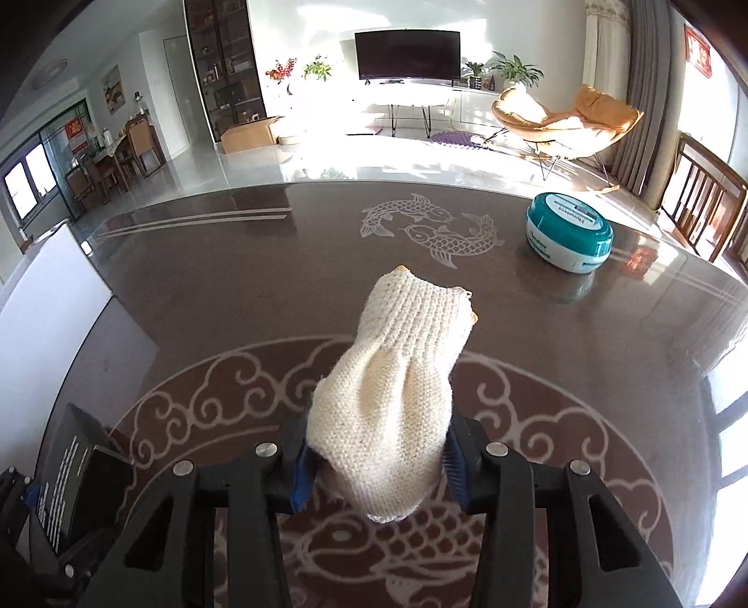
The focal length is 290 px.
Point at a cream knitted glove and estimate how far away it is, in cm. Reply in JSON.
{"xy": [380, 412], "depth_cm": 7.8}
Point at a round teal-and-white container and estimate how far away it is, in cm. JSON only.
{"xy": [567, 233], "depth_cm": 15.6}
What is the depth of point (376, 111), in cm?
196.8
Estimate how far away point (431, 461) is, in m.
0.08
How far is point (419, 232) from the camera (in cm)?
20.5
